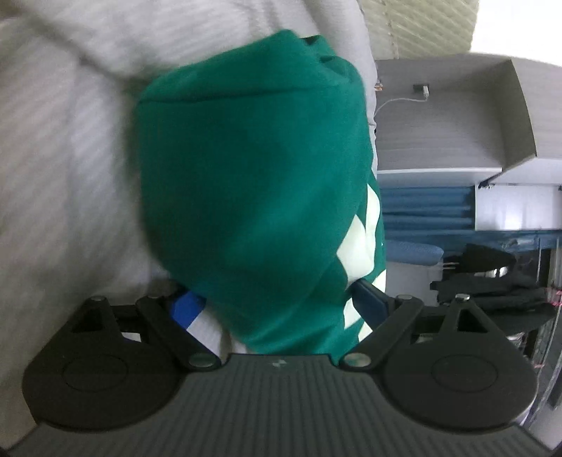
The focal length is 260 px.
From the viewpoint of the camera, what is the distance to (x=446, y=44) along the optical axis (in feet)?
2.257

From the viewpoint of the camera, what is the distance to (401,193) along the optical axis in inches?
80.72

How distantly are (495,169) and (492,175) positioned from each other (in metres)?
0.183

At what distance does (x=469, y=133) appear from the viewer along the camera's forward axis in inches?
43.81

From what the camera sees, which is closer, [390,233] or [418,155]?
[418,155]

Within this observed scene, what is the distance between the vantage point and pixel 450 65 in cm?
88.0

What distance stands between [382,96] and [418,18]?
0.682 metres

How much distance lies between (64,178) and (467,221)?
231.5cm

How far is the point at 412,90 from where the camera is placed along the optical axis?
3.869ft

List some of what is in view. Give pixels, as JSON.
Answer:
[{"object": "green garment", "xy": [253, 197]}, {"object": "bed", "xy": [53, 158]}]

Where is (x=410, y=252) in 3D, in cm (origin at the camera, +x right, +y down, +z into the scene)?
(72.5, 17.6, 142.4)

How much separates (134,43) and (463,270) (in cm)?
201.9

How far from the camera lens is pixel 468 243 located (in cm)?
173.3

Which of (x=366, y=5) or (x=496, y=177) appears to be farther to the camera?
(x=496, y=177)

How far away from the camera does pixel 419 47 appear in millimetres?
741

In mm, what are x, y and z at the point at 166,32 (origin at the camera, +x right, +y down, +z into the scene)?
(-67, -105, 106)

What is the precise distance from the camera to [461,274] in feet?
5.088

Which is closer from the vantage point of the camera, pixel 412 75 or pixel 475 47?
pixel 475 47
